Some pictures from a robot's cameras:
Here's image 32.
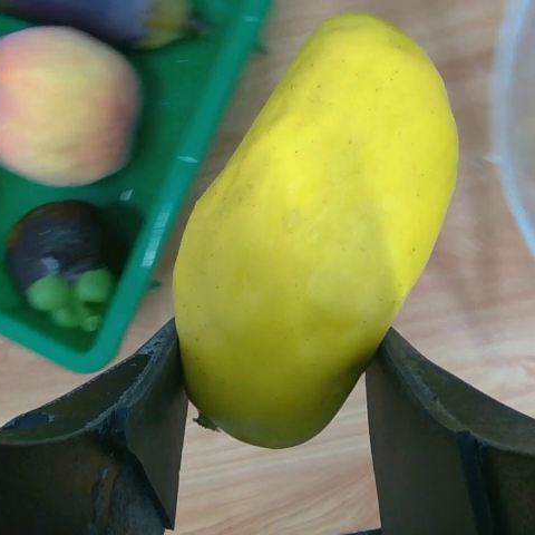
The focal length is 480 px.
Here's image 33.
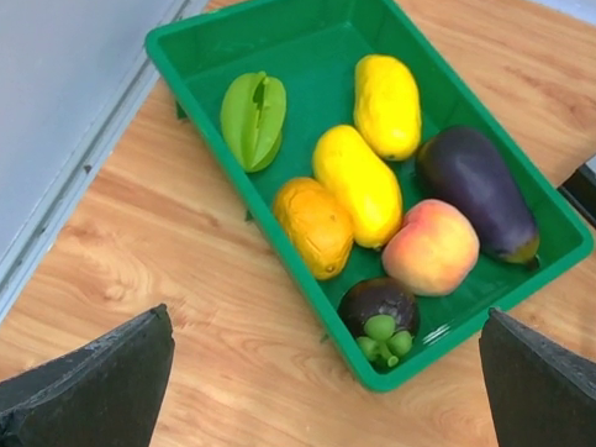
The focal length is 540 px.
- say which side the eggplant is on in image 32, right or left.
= left
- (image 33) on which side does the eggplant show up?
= right
